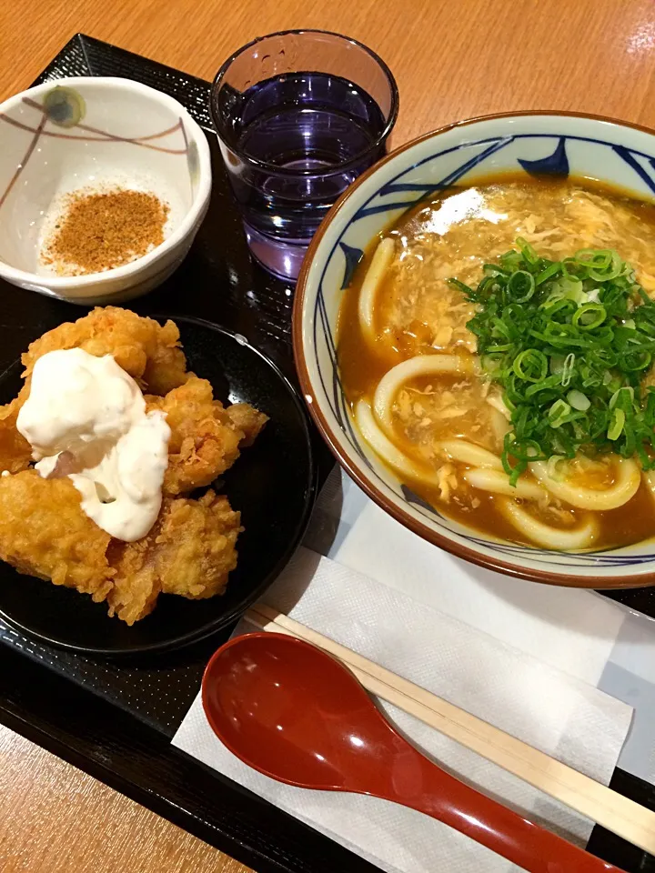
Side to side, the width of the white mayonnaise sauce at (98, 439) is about 5 cm.
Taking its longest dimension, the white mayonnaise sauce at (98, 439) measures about 7 cm.
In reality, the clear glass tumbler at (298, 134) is 7 cm wide.
